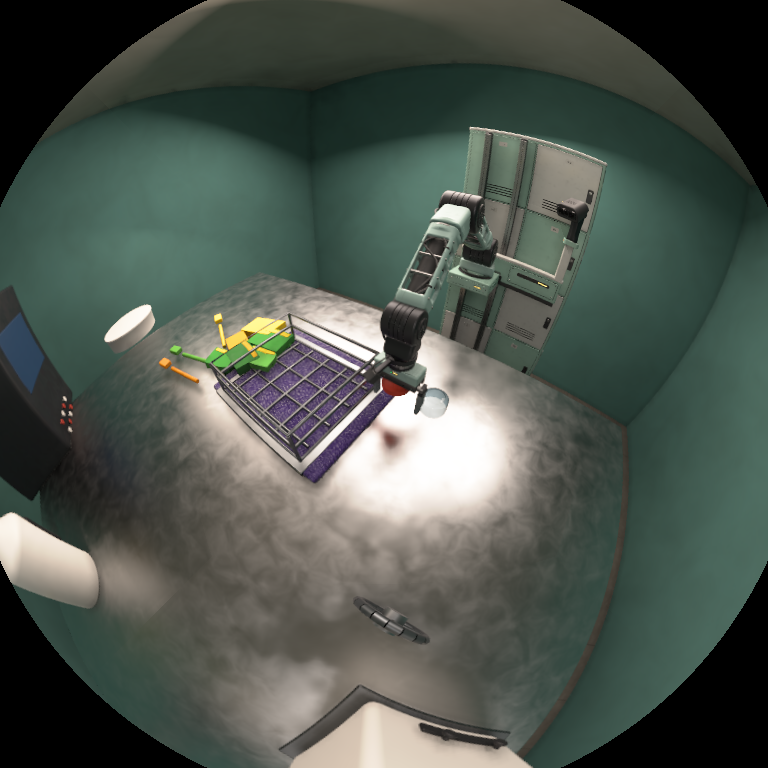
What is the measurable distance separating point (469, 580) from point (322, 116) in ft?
11.23

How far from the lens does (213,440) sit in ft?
1.85

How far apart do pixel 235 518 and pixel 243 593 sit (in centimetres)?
16.9

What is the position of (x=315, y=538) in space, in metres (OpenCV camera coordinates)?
(-0.137, 0.308, 0.431)

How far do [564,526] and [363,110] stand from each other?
119.14 inches

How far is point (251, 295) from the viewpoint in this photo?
1.13 meters

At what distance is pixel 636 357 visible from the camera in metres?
1.36

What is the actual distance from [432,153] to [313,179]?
4.718 feet

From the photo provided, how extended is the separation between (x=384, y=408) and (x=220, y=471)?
455 millimetres

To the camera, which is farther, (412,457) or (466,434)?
(466,434)

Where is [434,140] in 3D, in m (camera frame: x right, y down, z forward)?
(0.399, -1.922, 1.328)

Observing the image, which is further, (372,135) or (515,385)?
(372,135)

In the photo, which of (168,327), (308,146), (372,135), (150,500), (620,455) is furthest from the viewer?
(308,146)

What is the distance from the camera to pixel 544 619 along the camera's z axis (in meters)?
0.28

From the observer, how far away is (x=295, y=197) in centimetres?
213.4

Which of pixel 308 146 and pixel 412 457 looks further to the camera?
pixel 308 146

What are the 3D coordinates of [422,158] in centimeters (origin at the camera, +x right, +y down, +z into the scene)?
(31.4, -184.1, 148.9)

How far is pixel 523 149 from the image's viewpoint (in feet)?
1.80

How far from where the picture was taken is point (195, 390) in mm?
681

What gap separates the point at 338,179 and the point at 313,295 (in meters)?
1.91

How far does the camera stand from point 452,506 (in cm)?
49.0

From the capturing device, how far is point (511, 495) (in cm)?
50.1

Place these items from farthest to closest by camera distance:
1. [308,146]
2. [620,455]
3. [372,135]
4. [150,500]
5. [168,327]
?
1. [308,146]
2. [372,135]
3. [168,327]
4. [620,455]
5. [150,500]
